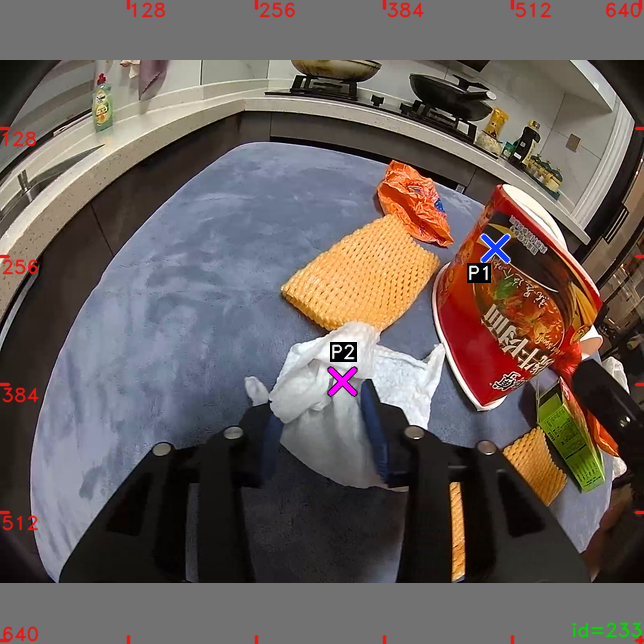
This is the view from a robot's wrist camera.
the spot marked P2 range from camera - 10.6 cm.
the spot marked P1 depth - 11.2 cm.
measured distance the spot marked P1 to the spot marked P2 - 11.2 cm.
